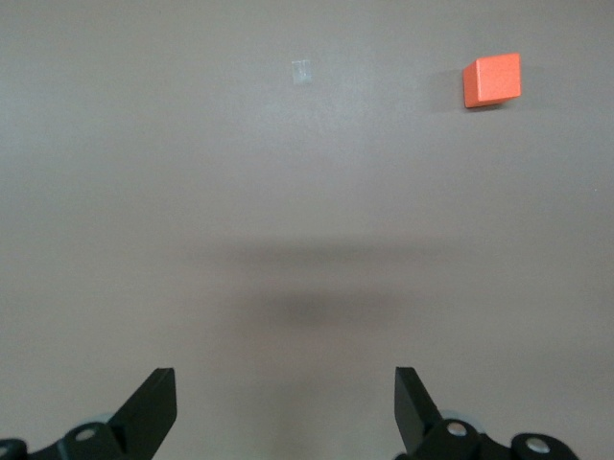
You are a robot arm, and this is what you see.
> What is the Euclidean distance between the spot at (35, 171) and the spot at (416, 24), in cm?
57.1
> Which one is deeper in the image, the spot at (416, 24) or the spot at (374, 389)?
spot at (374, 389)
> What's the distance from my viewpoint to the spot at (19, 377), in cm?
60.1
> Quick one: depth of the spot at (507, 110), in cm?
48.6
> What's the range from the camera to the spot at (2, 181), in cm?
54.4
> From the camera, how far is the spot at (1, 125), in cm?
52.9
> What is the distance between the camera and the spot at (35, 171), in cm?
53.8
